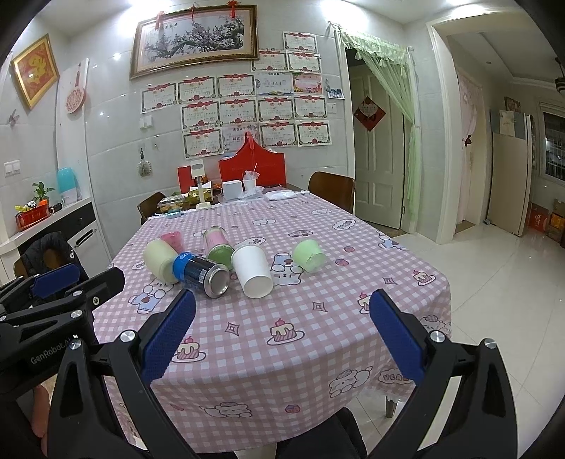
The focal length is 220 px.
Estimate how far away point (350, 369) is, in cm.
27.5
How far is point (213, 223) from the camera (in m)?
0.777
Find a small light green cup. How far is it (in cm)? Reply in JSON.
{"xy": [308, 255], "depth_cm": 41.5}
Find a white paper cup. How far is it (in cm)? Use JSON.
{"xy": [253, 270], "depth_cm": 36.5}
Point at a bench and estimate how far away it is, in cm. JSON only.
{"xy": [318, 339], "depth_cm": 27.6}
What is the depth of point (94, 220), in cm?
120.4
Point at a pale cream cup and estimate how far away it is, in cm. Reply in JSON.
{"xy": [161, 261], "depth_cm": 39.3}
